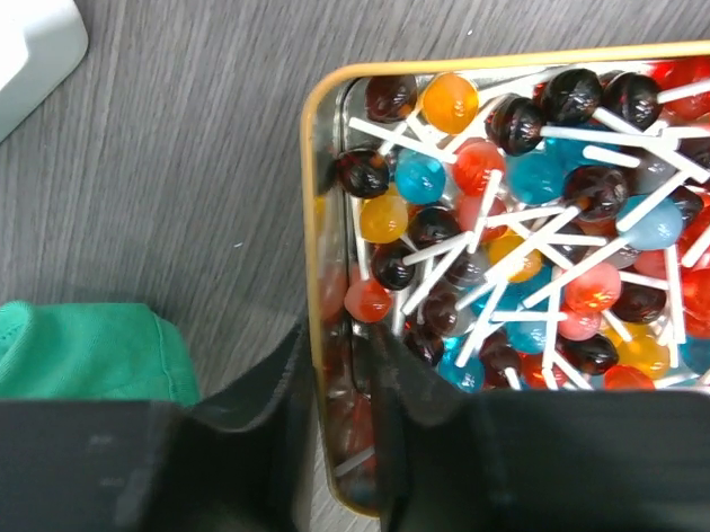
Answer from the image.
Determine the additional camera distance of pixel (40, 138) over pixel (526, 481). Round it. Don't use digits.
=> four inches
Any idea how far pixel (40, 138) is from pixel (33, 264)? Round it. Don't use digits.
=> two inches
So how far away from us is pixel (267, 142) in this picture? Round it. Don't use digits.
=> five inches
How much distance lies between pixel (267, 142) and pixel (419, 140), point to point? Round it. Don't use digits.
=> two inches
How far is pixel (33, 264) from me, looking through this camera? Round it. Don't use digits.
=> six inches
